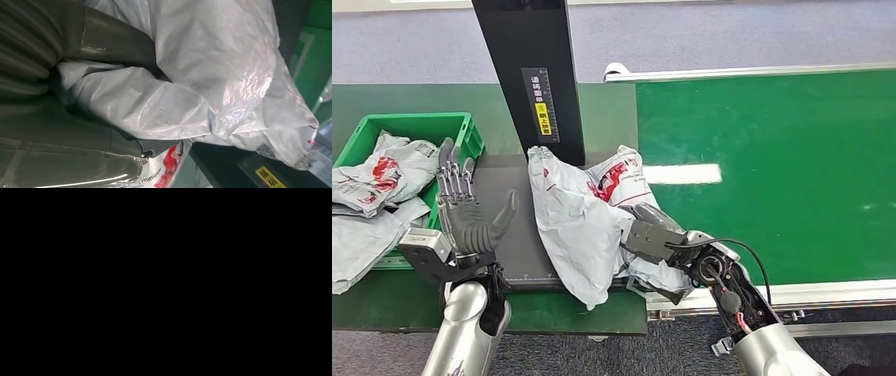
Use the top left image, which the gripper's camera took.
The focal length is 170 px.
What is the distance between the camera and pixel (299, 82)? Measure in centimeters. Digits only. 41.2
